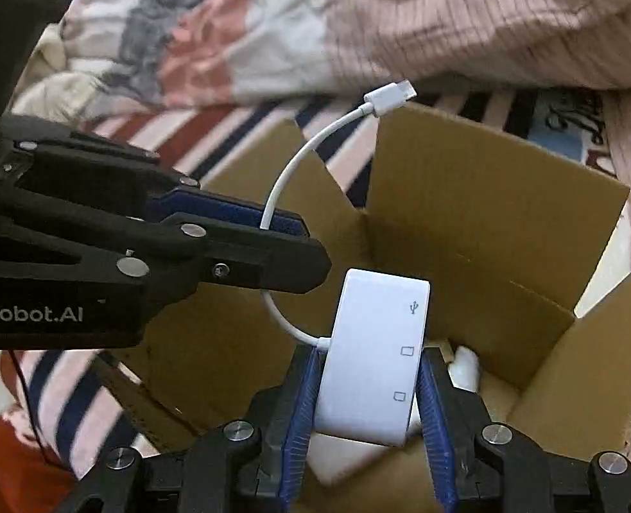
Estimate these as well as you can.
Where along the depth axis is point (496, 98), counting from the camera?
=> It's roughly 46.0 cm from the lens.
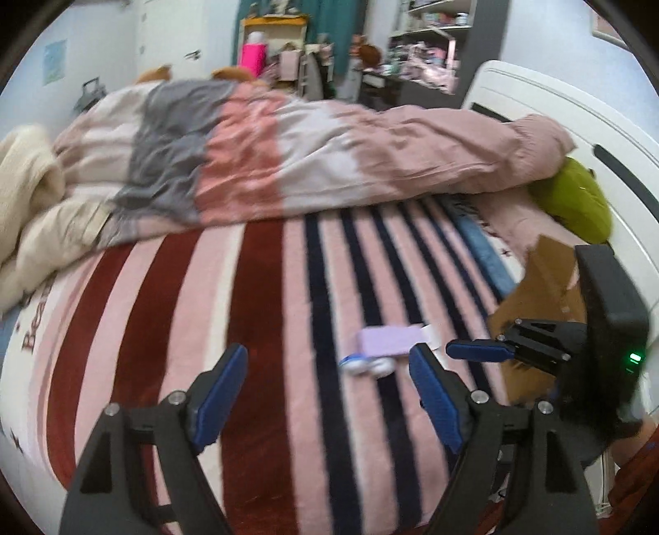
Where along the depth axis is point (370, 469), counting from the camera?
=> It's roughly 20.1 cm from the lens.
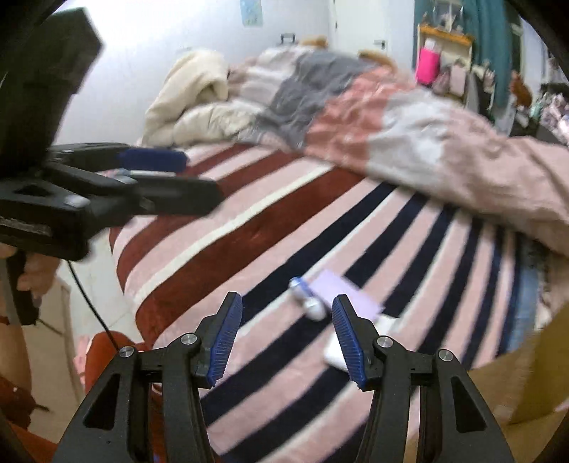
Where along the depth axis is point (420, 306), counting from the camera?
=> It's roughly 23.5 cm from the lens.
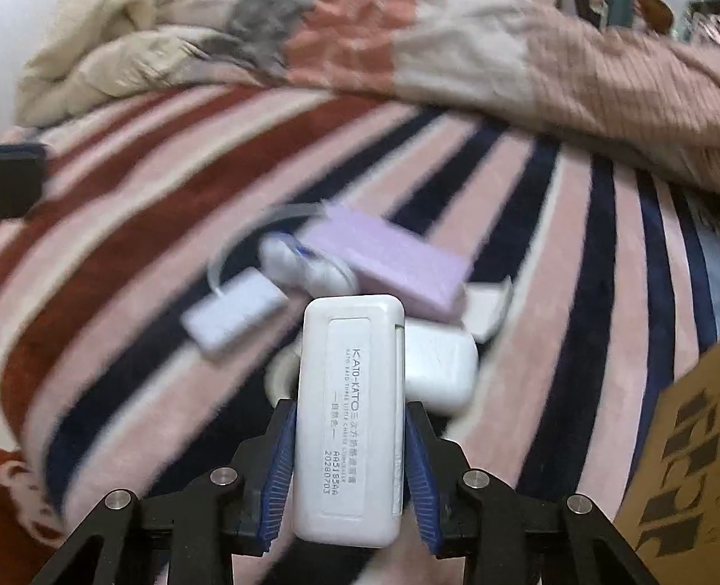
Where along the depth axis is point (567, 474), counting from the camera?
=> It's roughly 13.4 cm from the lens.
